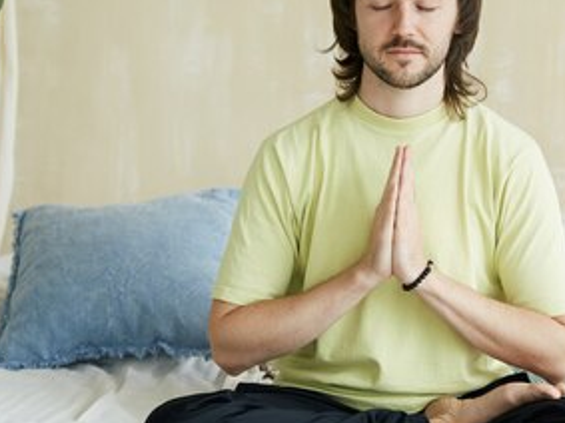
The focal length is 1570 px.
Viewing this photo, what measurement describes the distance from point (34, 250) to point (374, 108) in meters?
0.90

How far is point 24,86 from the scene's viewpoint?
148 inches

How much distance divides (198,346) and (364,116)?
66cm

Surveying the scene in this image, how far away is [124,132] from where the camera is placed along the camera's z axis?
3741 mm

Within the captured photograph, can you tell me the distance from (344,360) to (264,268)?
18cm

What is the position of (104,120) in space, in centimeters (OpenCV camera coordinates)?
(-42, -22, 375)

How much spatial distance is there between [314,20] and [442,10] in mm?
1356

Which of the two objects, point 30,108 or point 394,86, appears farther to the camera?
point 30,108

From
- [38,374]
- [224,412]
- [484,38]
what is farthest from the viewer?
[484,38]

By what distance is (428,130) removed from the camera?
7.94 feet

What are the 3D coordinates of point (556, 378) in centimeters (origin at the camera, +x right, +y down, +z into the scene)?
(41, 25, 234)

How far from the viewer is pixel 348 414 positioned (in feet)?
7.36

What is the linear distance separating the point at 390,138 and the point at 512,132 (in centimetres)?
19

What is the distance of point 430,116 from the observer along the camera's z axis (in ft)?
7.96

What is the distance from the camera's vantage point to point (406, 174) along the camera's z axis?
2253 millimetres

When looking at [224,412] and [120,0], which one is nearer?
[224,412]

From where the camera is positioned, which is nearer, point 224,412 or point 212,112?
point 224,412

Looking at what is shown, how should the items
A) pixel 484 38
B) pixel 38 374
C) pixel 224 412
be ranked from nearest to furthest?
pixel 224 412 → pixel 38 374 → pixel 484 38

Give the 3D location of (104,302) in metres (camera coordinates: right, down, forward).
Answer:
(-0.32, 0.17, 2.89)

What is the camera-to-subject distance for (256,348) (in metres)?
2.31

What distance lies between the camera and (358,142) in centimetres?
242

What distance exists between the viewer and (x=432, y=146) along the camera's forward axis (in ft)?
7.90

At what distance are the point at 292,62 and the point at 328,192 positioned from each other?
4.33 feet
